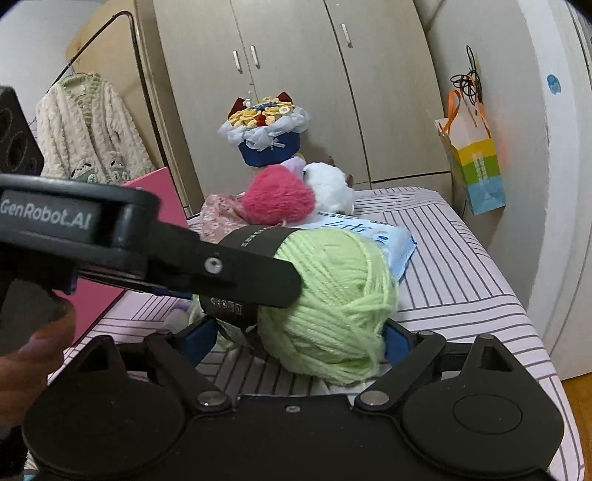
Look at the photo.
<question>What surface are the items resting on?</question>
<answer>They are on a table covered with a light cloth with dark stripes.</answer>
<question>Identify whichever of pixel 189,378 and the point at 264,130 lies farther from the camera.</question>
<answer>Between pixel 189,378 and the point at 264,130, the object deeper in the scene is the point at 264,130.</answer>
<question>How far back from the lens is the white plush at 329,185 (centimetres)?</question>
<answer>The white plush at 329,185 sits 30.0 centimeters from the camera.</answer>
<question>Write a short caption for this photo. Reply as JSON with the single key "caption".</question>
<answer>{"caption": "A black gripper around a ball of light green yarn"}</answer>
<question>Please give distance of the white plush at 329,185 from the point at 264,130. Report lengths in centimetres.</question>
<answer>The 3D distance between the white plush at 329,185 and the point at 264,130 comes to 52.7 centimeters.</answer>
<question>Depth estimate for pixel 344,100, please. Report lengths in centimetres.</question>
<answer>The distance from the camera to pixel 344,100 is 88.8 centimeters.</answer>
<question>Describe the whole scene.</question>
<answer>A black gripper is positioned around a ball of pale green yarn with a dark label, with a hand visible at the left edge. Behind the yarn are a fuzzy pink ball, a fluffy white item, a pale blue packet and a blue container with a decorated top. Tall cabinets stand in the background, with a cream knitted cardigan hanging on the left and a colorful paper bag hanging on the right.</answer>
